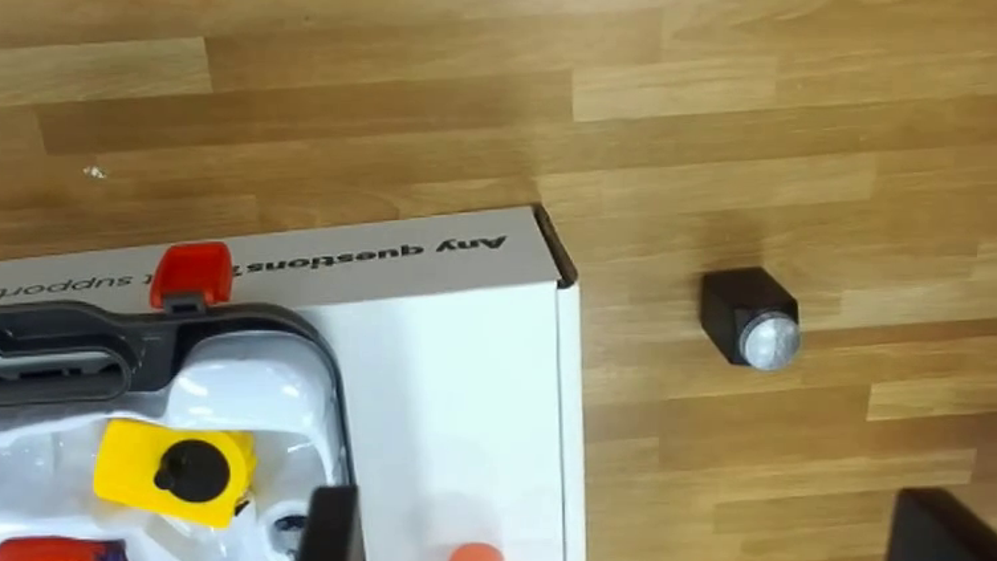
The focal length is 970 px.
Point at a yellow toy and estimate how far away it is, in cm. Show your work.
Pixel: (166, 471)
Edge pixels: (99, 449), (250, 484)
Size in the image = sqrt((250 - 99)**2 + (484 - 449)**2) = 155 px
Physical size ~ 6.3 cm
Distance = focal length * physical size / size in the image = 970 * 6.3 / 155 = 39.4 cm
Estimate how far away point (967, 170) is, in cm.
52.9
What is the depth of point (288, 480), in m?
0.43
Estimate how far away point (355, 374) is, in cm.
44.3
